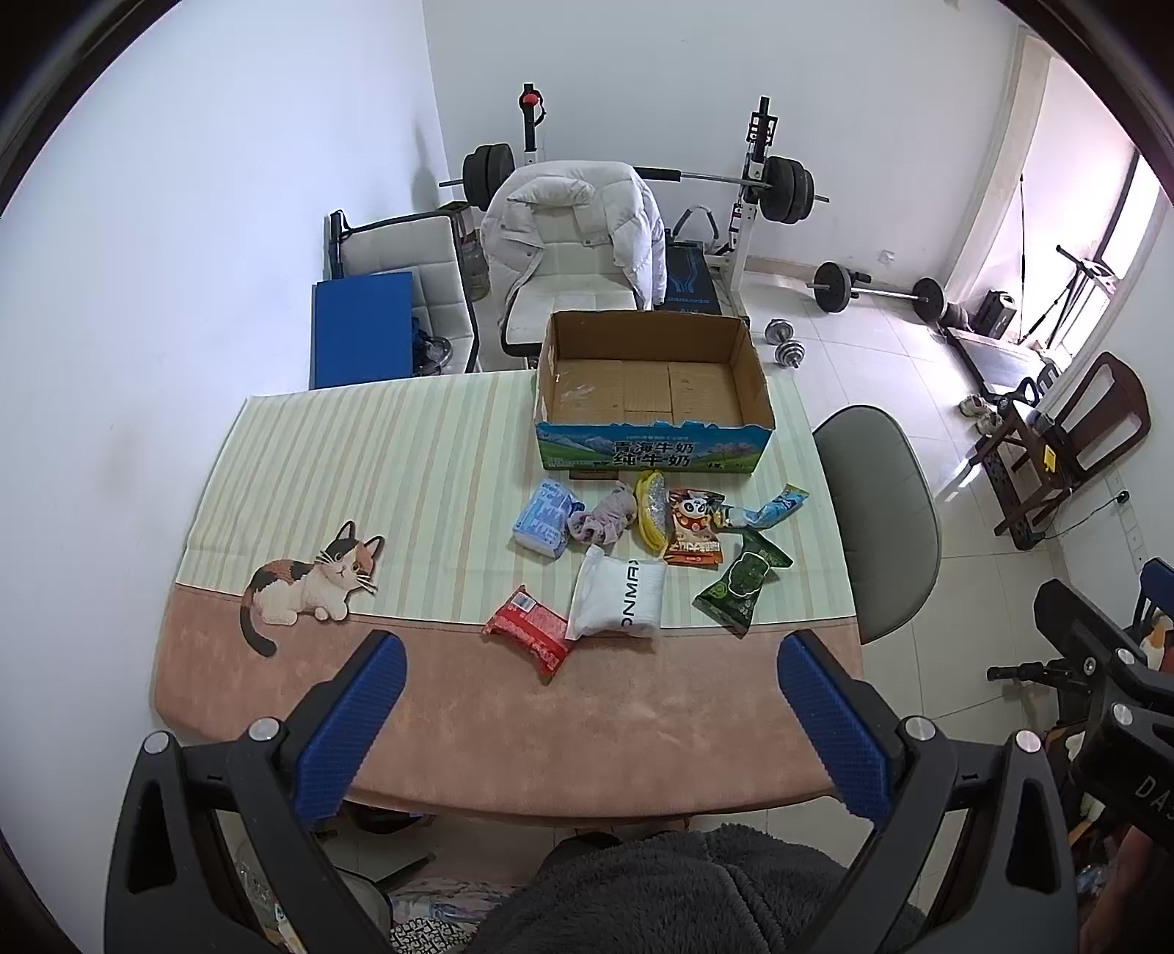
Q1. Of the two, the green packet at pixel (743, 591) and the table at pixel (411, 470), which one is farther back? Reply in plain English.
A1. I think the table.

Q2. Tell me the distance between the table at pixel (411, 470) and the light blue wrapper at pixel (770, 508). Reply in plain English.
A2. Roughly 22.3 inches in a straight line.

Q3. How long would a straight line from the weight bench at pixel (755, 190) to the yellow pouch at pixel (651, 506) be? Reply in plain English.
A3. Approximately 70.4 inches.

Q4. How long would a straight line from the white pouch at pixel (620, 593) to the orange snack bag at pixel (693, 530) be? Reply in plain English.
A4. ~5.6 inches

Q5. How much distance lies between the grey chair at pixel (876, 514) and the blue board at pixel (360, 327), point to point? Reply in plain English.
A5. 51.3 inches

